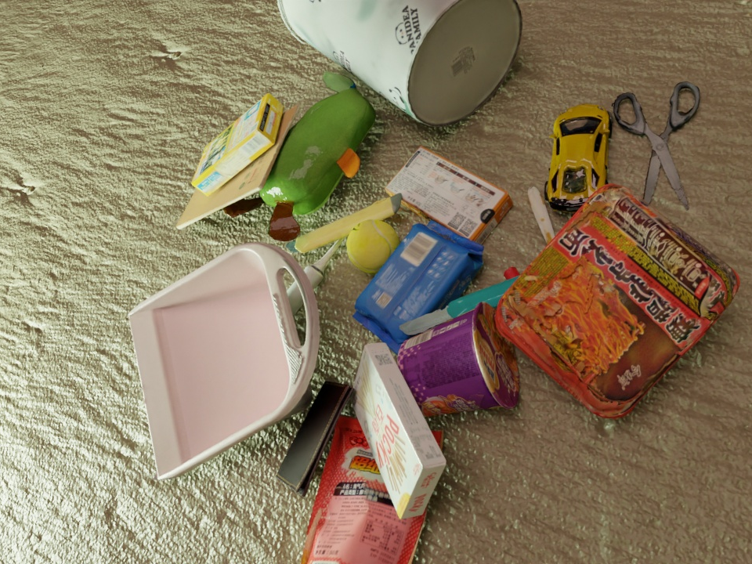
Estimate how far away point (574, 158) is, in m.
0.814
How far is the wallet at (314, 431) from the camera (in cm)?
78.4
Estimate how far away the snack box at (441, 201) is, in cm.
88.5
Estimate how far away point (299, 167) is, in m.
0.906
